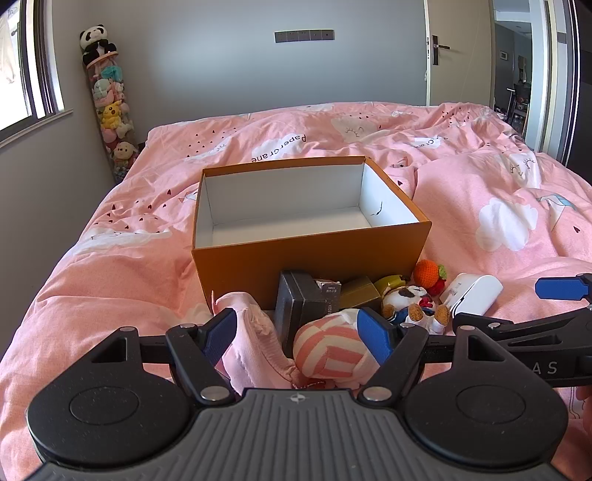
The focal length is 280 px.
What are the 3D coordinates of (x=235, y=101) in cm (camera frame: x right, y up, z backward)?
(-46.0, 107.3, -180.6)

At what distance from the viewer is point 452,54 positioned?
5.008 ft

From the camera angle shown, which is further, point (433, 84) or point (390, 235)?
point (433, 84)

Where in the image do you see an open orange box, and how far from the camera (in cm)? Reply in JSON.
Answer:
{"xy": [311, 255], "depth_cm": 30.8}

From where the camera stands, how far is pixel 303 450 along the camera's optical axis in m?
0.04

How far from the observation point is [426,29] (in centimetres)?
143.8

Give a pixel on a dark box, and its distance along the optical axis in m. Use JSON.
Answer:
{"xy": [296, 303], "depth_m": 0.252}

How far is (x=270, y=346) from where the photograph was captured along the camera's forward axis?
20.8 centimetres

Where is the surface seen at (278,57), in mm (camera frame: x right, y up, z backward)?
(-133, 1365, -1648)

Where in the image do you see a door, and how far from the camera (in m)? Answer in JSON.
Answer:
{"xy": [437, 48], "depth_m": 1.504}

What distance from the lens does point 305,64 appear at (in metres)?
1.70

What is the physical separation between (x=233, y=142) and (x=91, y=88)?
1.66 meters

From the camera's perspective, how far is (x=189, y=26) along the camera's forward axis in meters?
1.39

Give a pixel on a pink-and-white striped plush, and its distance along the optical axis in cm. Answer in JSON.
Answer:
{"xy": [329, 350], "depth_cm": 20.3}

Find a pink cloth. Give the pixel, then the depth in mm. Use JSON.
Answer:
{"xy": [252, 333], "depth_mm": 192}

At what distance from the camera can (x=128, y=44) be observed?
1346 millimetres

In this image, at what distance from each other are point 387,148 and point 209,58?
159.1 centimetres

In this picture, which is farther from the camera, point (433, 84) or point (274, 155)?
point (433, 84)

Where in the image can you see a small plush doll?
(411,300)

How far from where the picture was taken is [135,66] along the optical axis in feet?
4.83

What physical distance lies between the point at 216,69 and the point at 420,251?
6.449ft

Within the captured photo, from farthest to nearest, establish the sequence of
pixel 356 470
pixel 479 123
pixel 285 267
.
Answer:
pixel 479 123, pixel 285 267, pixel 356 470

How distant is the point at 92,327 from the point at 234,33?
6.768ft
